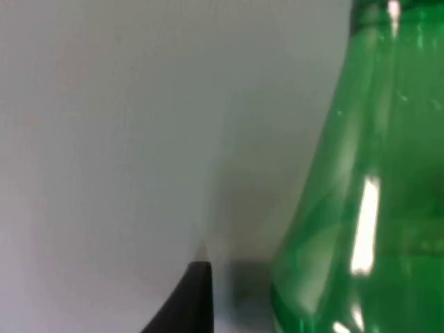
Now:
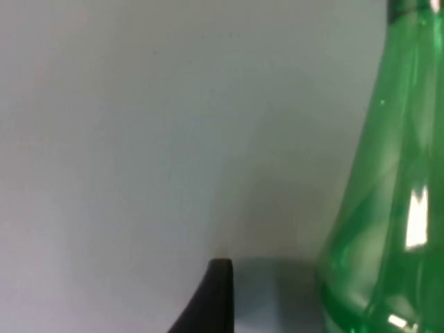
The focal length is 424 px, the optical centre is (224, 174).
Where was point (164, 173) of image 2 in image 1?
[127, 177]
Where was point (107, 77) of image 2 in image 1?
[76, 86]
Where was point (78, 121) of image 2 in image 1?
[47, 126]
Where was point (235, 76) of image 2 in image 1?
[196, 92]
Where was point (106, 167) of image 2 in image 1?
[72, 169]
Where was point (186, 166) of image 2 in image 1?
[147, 171]
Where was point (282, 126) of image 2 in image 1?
[237, 139]
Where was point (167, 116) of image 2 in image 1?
[132, 125]
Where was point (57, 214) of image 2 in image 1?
[23, 210]
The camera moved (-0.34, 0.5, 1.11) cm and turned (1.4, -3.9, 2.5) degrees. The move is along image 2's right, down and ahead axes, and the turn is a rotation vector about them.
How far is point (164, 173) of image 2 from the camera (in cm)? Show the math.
Same point in image 1: (127, 177)
Lens distortion: small
Without the rotation = (127, 177) rotated by (-1.4, 3.9, -2.5) degrees = (157, 191)
Parallax in y = 191 − 173 = 18 px
Pixels from centre = 191 − 174 = 17 px
Depth = (focal length × move down − pixels from centre × move ahead) / parallax = (424 × 0.5 − 17 × 1.11) / 18 = (212 − 18.87) / 18 = 193.13 / 18 = 10.7 cm
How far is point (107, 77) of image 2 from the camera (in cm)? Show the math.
Same point in image 1: (76, 86)
Lens distortion: small
Without the rotation = (76, 86) rotated by (-1.4, 3.9, -2.5) degrees = (105, 104)
Parallax in y = 104 − 77 = 27 px
Pixels from centre = 104 − 174 = -70 px
Depth = (focal length × move down − pixels from centre × move ahead) / parallax = (424 × 0.5 − (-70) × 1.11) / 27 = (212 − (-77.7)) / 27 = 289.7 / 27 = 10.7 cm
